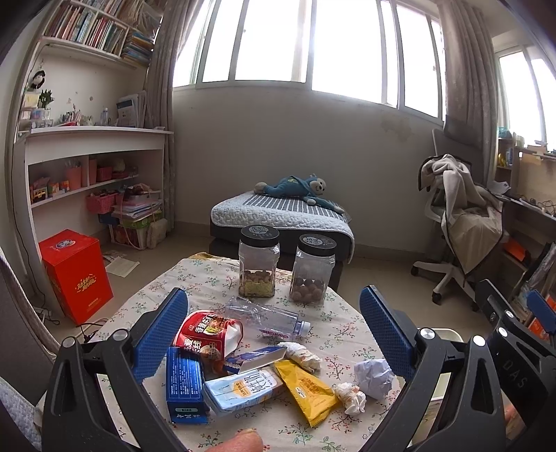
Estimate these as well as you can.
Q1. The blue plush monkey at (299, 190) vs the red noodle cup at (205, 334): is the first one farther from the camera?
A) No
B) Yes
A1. B) Yes

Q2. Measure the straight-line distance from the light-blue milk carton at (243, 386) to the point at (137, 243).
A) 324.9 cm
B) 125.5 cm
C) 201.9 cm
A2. B) 125.5 cm

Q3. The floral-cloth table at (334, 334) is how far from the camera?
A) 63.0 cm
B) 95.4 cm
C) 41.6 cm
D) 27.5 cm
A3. C) 41.6 cm

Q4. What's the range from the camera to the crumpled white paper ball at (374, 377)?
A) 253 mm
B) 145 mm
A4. A) 253 mm

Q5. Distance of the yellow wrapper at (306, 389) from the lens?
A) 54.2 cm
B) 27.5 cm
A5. B) 27.5 cm

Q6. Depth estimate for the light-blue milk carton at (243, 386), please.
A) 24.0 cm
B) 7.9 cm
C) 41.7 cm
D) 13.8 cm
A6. A) 24.0 cm

